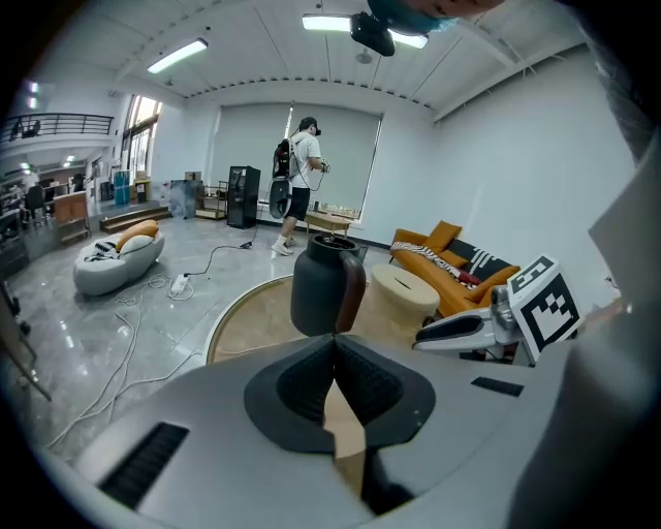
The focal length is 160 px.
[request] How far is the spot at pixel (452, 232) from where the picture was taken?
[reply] I'd estimate 1.65 meters.
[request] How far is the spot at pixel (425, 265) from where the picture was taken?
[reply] I'd estimate 1.36 meters.
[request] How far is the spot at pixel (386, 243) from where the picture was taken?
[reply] I'd estimate 3.06 meters.
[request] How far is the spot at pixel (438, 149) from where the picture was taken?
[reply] I'd estimate 2.15 meters.
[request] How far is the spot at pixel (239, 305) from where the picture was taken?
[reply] I'd estimate 0.36 meters.
